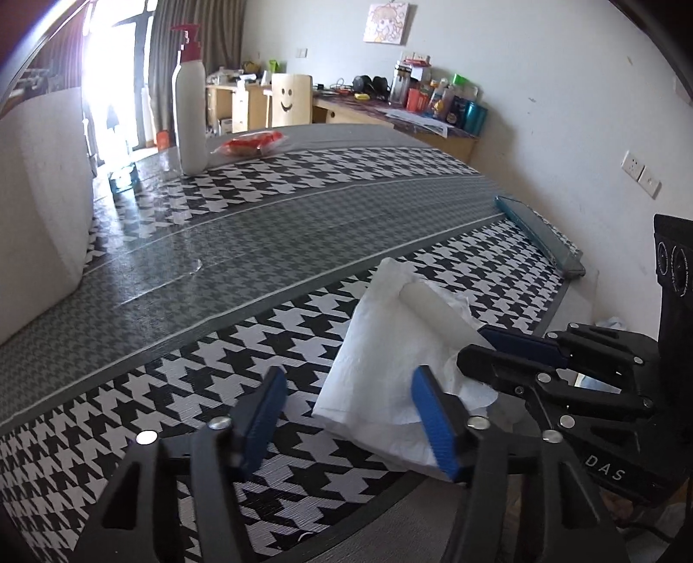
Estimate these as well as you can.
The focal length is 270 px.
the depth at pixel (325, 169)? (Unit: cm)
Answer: Around 29.7 cm
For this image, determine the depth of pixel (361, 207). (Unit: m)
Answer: Around 0.245 m
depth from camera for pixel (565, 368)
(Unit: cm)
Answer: Around 10.7 cm
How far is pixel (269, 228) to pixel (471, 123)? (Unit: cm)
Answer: Around 110.7 cm
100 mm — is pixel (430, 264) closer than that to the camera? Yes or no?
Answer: No
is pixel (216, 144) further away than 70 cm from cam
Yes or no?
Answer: No
